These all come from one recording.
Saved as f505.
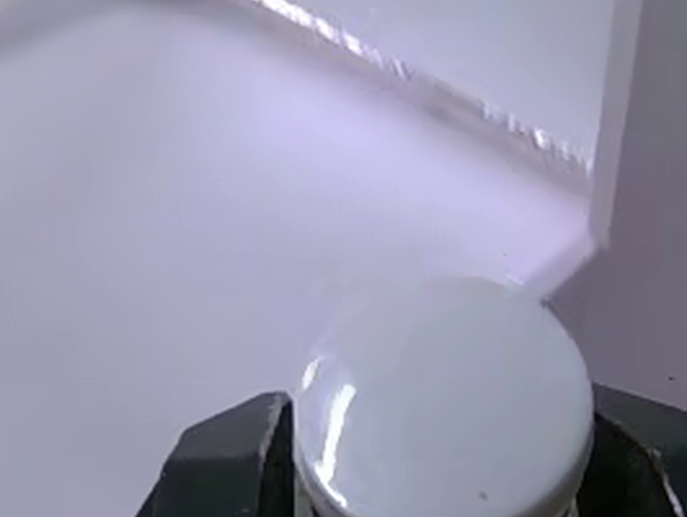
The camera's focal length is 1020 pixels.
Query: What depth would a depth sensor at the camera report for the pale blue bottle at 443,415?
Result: ~82 millimetres.
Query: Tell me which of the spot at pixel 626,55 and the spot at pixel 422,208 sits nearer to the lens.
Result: The spot at pixel 626,55.
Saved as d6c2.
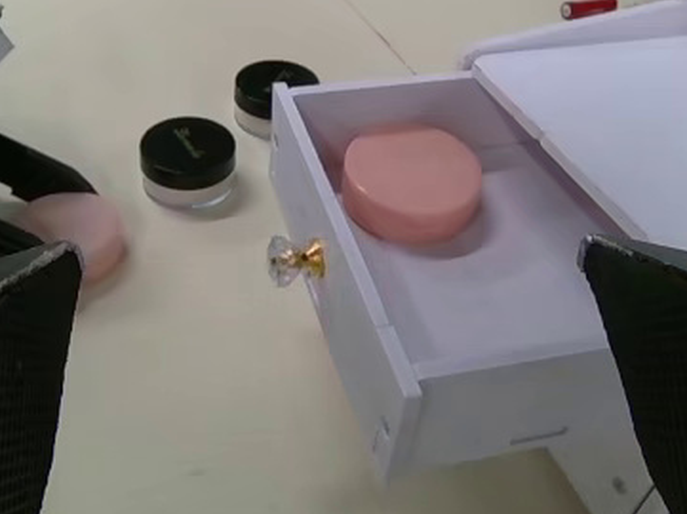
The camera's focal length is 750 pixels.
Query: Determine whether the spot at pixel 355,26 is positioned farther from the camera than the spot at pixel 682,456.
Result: Yes.
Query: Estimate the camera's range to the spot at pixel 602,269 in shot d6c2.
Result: ~105 millimetres.
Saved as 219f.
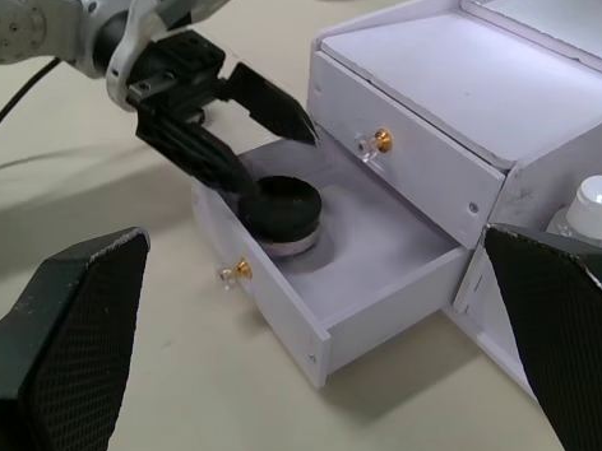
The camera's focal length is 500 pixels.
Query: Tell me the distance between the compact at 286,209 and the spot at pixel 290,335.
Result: ~78 millimetres.
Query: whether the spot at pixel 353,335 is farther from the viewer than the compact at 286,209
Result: No.
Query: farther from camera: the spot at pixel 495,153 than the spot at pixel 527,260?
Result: Yes.
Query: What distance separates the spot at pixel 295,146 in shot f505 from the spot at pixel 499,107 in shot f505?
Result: ~45 millimetres.
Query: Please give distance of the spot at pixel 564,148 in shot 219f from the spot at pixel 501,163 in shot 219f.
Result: ~32 millimetres.
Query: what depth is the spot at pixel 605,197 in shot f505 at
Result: ~165 millimetres.
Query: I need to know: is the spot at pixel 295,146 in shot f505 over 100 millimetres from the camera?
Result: Yes.
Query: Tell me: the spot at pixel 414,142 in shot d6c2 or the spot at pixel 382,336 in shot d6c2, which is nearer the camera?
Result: The spot at pixel 382,336 in shot d6c2.
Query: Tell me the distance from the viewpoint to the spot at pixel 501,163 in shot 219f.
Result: ~234 millimetres.
